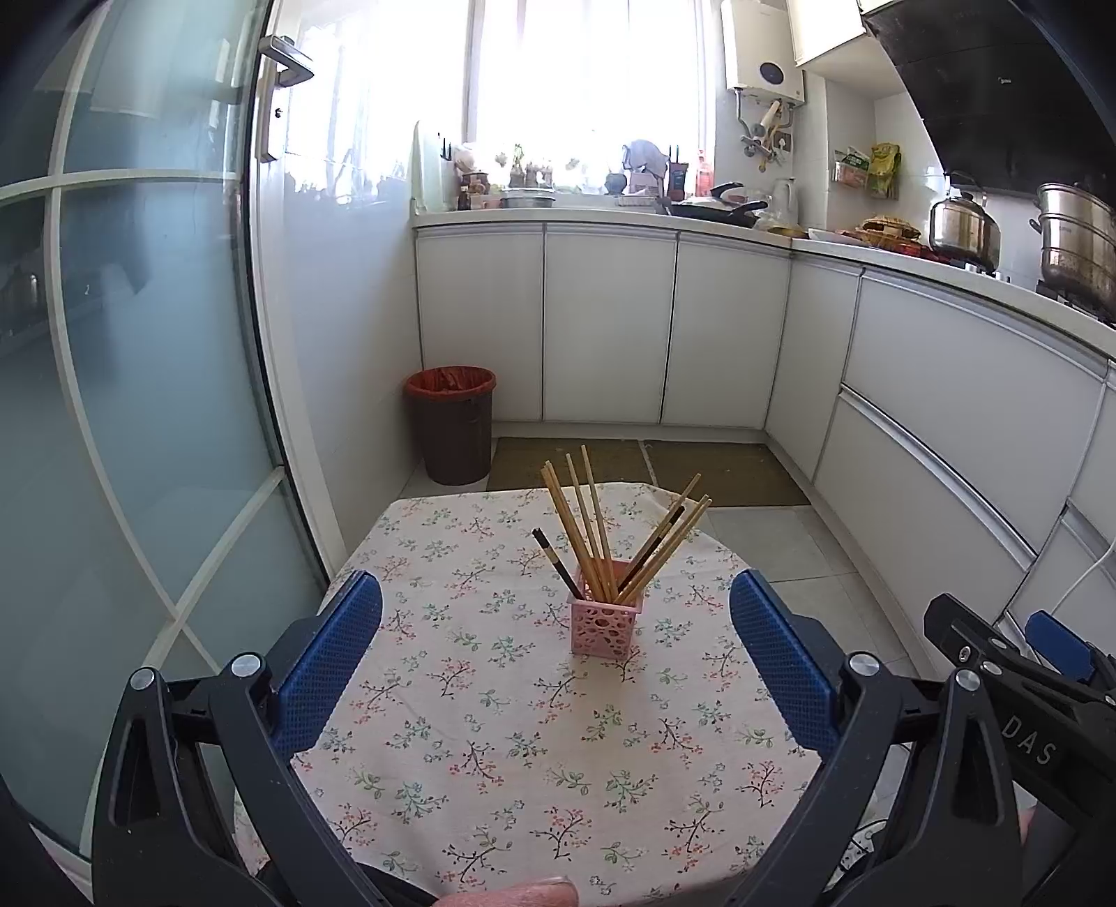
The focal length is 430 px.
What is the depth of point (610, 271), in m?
1.22
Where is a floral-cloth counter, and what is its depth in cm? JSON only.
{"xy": [489, 761], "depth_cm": 34.7}
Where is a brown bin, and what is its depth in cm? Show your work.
Location: (452, 424)
Edge pixels: (413, 425), (492, 425)
Size in the image = 492 - 413 = 79 px
Physical size: about 23.2 cm
Distance from the camera = focal length * physical size / size in the image = 430 * 23.2 / 79 = 126.3 cm
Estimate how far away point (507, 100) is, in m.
1.43
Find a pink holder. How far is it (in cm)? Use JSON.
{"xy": [604, 626], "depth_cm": 44.4}
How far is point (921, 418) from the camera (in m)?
0.67
